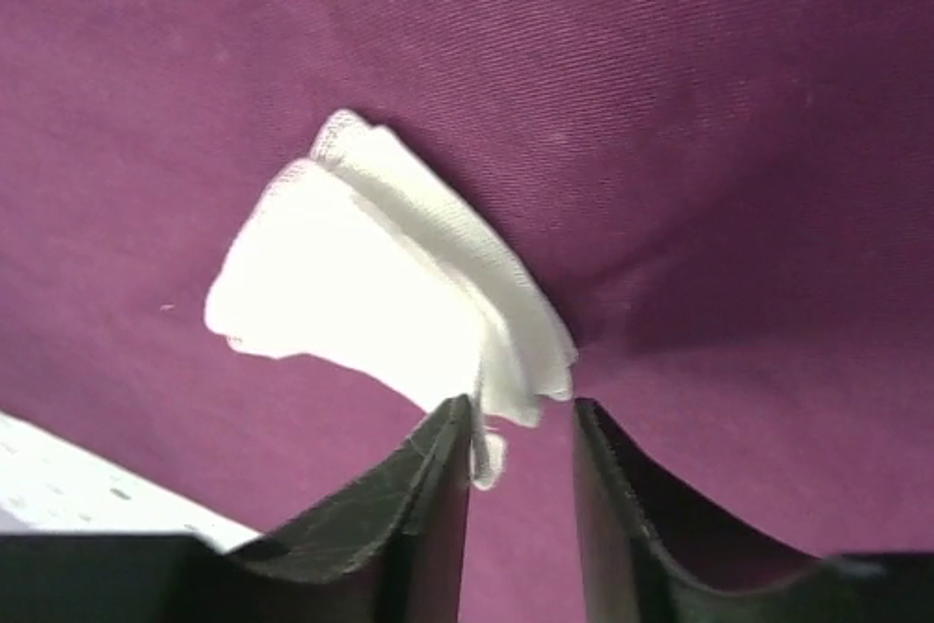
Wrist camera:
(1) Is the cloth at x=774, y=116 less than 1.8 in away from the gripper tips or not?
Solution: No.
